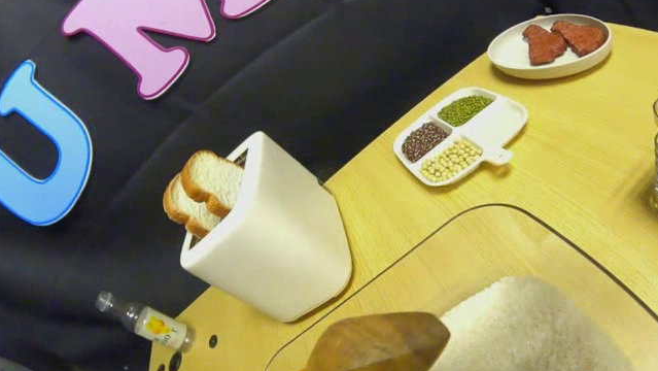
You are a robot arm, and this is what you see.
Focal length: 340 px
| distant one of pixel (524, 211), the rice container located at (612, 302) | Pixel (524, 211). |
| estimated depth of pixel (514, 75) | 40.5 cm. |
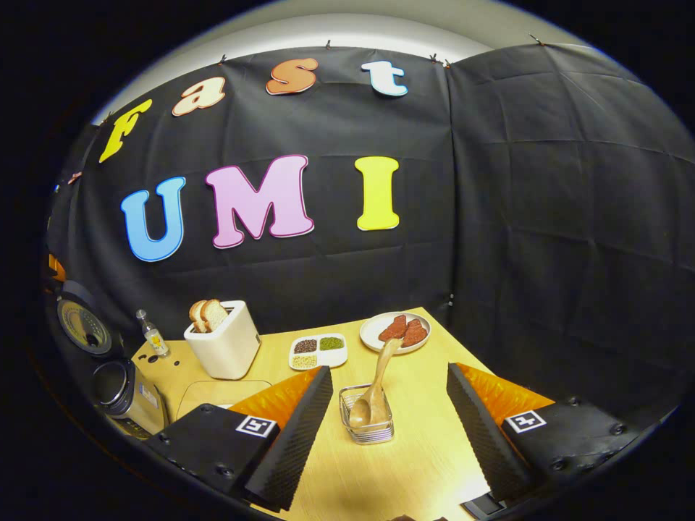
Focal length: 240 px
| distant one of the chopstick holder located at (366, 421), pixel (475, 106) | Pixel (475, 106). |
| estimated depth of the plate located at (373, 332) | 65.8 cm. |
